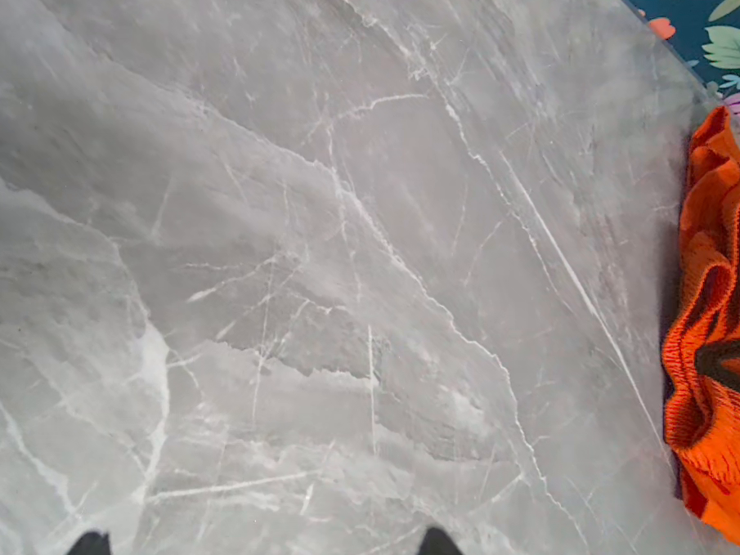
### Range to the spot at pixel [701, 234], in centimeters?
49.2

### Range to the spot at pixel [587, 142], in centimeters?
39.8

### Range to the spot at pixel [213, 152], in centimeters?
19.6

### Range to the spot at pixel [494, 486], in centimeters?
29.6

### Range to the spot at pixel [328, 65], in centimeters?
24.0

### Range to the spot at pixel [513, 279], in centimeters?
32.4

